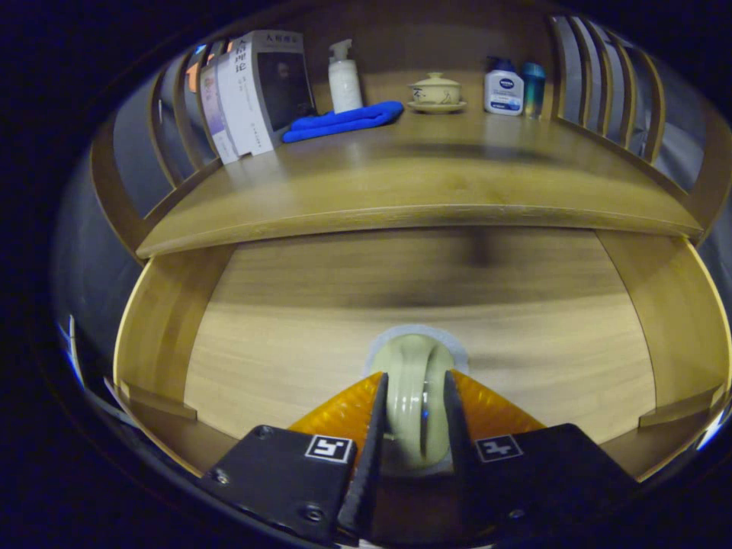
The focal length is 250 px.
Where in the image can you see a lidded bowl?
(435, 91)

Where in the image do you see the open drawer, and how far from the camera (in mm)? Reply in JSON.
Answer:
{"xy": [535, 343], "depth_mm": 152}

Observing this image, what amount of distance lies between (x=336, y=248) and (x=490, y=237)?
173 millimetres

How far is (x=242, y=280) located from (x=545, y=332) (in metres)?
0.330

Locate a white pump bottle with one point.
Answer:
(344, 76)

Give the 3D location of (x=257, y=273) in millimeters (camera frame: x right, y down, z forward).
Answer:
(-136, -2, 283)

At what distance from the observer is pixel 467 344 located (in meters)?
0.169

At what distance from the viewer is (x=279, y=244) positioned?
1.021ft

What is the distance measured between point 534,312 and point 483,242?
10.5cm

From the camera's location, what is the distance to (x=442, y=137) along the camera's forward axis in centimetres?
16.8

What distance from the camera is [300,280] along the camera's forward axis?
0.847 feet

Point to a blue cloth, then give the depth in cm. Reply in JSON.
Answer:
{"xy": [341, 122], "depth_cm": 23.7}

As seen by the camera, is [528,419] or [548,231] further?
[548,231]

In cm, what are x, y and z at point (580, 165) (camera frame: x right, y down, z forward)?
(15.2, -9.8, 11.1)

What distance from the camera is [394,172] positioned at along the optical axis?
124 millimetres

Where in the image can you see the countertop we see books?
(257, 88)

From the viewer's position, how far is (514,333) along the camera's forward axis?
0.537ft

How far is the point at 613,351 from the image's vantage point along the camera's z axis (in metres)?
0.118

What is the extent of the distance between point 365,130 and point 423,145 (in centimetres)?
10.9

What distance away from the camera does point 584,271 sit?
181mm

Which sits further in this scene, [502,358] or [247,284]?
[247,284]

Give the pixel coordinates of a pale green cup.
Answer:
(413, 385)

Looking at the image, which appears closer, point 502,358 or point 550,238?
point 502,358
